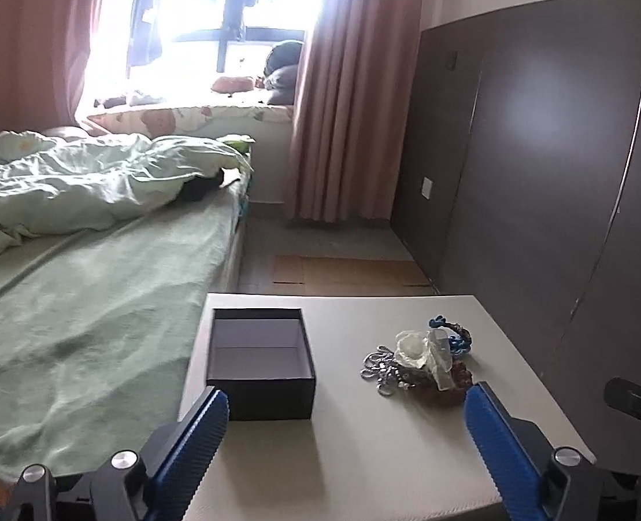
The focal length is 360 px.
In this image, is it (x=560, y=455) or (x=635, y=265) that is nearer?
(x=560, y=455)

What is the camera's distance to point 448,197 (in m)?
1.389

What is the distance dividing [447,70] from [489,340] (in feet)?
4.441

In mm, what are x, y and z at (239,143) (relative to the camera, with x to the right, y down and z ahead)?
(-351, -504, 1448)

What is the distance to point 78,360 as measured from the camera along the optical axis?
1.185ft

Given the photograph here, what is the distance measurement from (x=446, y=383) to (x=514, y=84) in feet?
3.333

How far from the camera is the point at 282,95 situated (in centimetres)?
180.4

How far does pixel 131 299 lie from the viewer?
0.473m

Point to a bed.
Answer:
(36, 311)

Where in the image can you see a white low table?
(348, 450)

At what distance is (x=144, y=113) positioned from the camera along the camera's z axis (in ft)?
5.511

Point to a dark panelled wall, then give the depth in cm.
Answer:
[608, 155], 57.8 cm

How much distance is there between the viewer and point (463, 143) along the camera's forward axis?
125.7 cm

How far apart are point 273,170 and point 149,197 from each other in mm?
1188

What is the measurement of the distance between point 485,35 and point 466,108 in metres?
0.323

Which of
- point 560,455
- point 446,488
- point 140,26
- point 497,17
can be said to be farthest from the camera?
point 140,26

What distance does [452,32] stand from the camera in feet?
4.190

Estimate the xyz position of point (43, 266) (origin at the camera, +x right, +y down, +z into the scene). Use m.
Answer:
(-0.543, -0.002, 0.537)

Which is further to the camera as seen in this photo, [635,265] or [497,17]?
[497,17]

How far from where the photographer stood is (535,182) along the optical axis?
856 mm
